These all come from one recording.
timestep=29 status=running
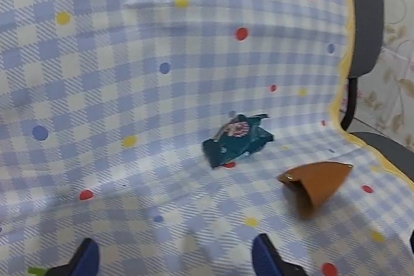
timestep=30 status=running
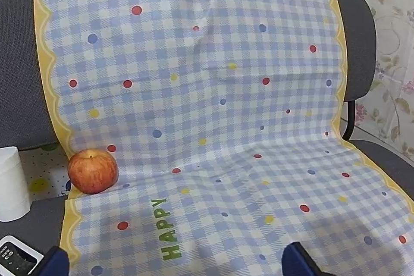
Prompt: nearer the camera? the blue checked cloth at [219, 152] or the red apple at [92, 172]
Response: red apple

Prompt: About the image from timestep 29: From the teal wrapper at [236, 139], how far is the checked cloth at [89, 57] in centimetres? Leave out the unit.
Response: 16.5

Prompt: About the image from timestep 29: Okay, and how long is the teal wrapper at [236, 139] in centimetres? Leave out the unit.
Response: 7.2

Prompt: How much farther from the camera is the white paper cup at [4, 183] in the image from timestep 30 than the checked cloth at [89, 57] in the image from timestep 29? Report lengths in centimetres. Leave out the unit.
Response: 15.5

